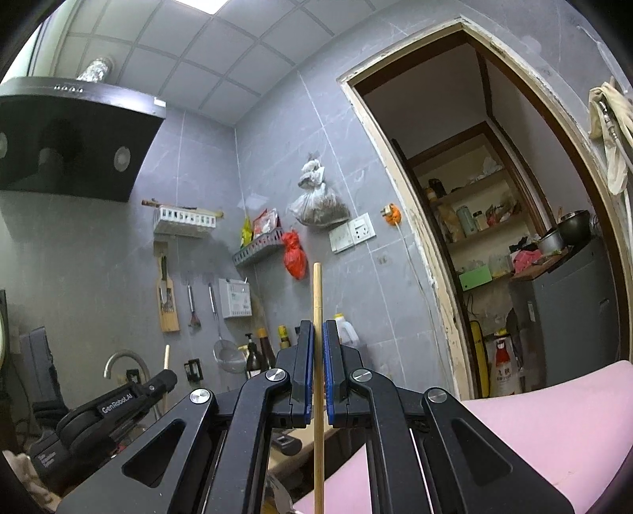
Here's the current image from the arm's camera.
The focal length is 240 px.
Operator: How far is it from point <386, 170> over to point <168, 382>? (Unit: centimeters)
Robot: about 82.5 centimeters
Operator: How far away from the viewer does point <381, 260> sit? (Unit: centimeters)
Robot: about 76.6 centimeters
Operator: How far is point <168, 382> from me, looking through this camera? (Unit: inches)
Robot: about 7.2 inches
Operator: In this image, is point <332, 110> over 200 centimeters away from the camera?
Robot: nope
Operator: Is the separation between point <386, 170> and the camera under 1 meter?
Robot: yep
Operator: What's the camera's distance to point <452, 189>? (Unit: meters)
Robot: about 1.736 meters
